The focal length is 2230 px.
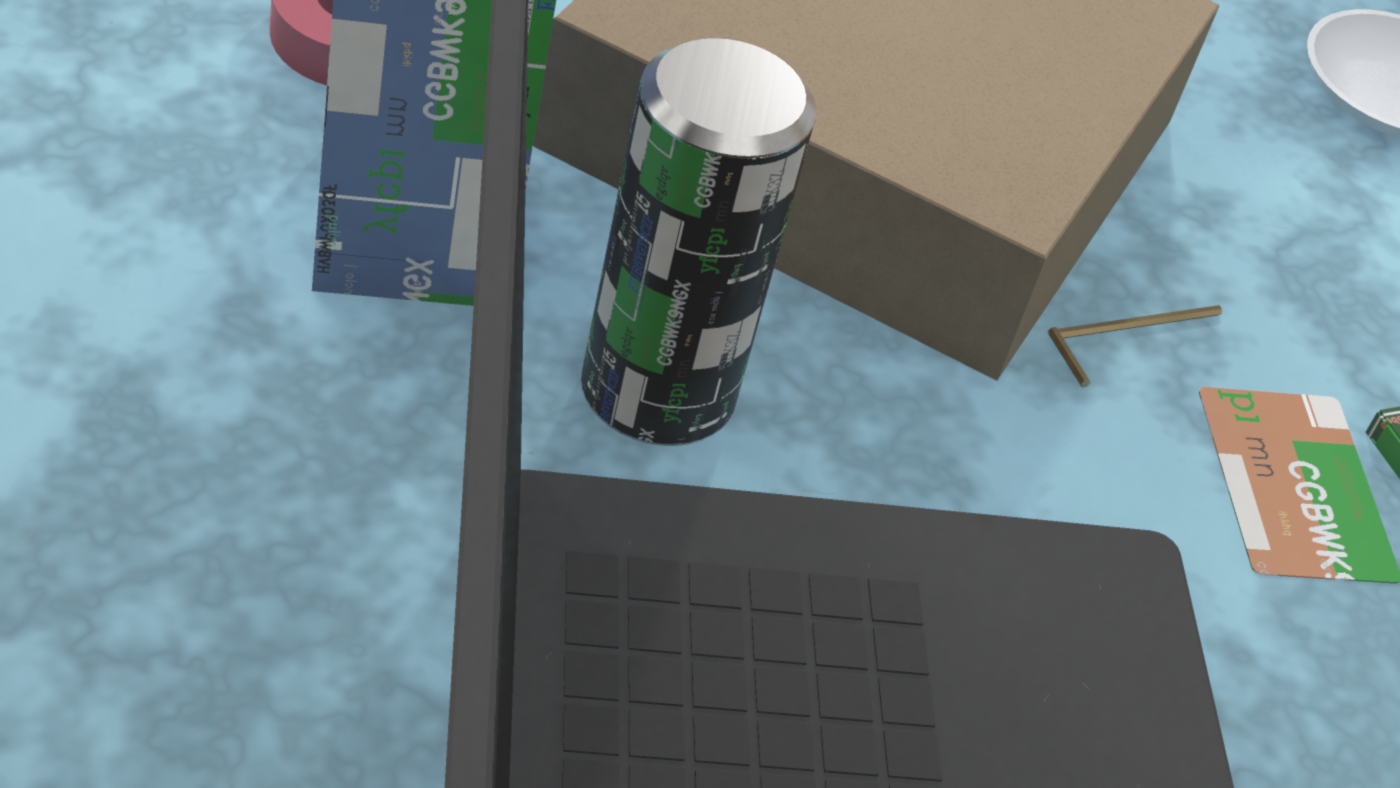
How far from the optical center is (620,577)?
2.229 feet

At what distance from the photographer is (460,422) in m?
0.728

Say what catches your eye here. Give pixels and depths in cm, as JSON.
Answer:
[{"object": "box", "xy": [916, 138], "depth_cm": 77.4}, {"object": "can", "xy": [694, 238], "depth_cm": 66.5}]

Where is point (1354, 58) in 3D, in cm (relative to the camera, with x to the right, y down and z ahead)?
(28.2, -14.5, 95.9)

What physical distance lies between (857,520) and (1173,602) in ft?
0.343

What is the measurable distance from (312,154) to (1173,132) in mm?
349

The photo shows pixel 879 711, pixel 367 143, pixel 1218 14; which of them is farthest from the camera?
pixel 1218 14

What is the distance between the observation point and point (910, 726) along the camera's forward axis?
660 mm

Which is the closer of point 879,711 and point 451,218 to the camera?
point 879,711

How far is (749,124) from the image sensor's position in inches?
25.43

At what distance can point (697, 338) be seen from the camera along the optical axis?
69.6 centimetres

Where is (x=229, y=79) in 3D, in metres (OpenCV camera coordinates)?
(-0.174, -0.116, 0.824)

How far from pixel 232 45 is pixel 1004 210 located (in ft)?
0.982

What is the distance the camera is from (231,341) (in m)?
0.734

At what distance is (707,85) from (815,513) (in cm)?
14.5

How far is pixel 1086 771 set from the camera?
66.0 cm

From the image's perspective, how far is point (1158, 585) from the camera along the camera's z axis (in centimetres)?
71.7

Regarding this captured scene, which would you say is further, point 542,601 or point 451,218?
point 451,218
